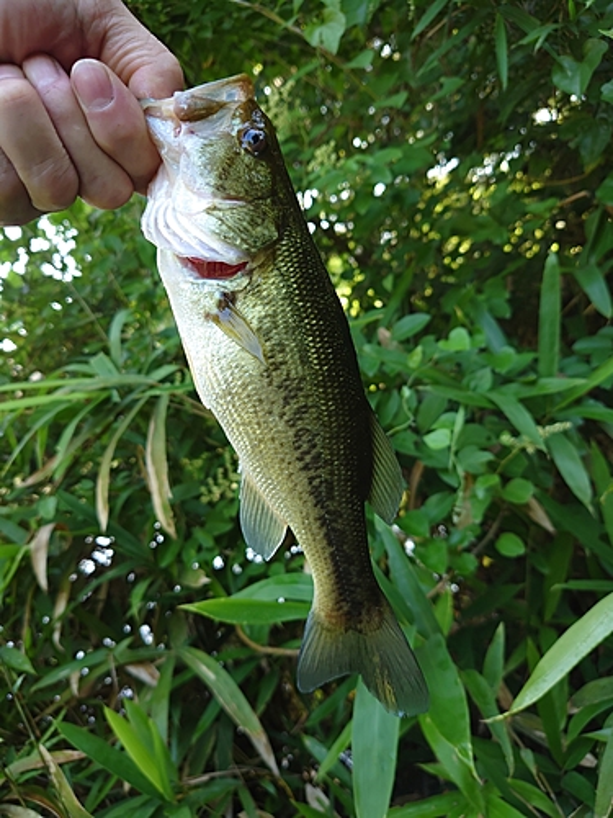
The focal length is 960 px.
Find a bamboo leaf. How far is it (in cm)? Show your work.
Pixel: (159, 465)
Opposite edges: (161, 395), (170, 535)
Span in pixels = sqrt((170 - 161)^2 + (535 - 395)^2) = 140 px
True span: about 11.0 cm
Distance from the camera = focal length * true span / span in pixels = 960 * 11.0 / 140 = 75.4 cm
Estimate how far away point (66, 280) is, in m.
0.930
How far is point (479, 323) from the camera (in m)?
0.770
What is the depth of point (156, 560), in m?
0.825
